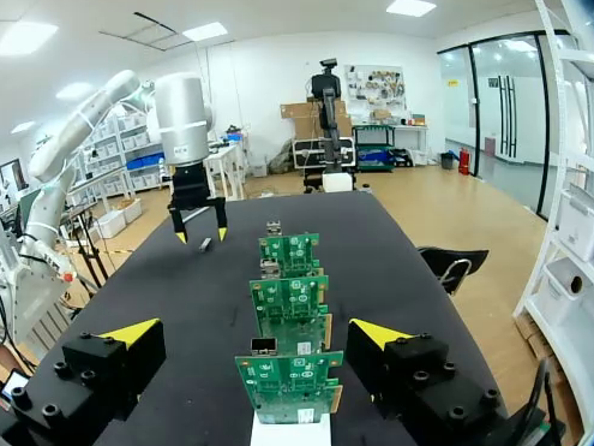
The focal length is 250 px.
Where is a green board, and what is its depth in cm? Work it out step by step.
Location: (289, 251)
Edge pixels: (261, 257), (312, 254)
Apparent span = √((312 - 261)² + (257 - 254)²) = 51 px
True span ≈ 5.7 cm
Distance from the camera = focal length × true span / apparent span = 250 × 5.7 / 51 = 27.9 cm
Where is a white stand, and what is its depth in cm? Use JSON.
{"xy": [303, 441], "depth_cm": 18.4}
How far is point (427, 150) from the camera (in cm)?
375.4
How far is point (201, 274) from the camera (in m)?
0.491
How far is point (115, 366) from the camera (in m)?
0.061
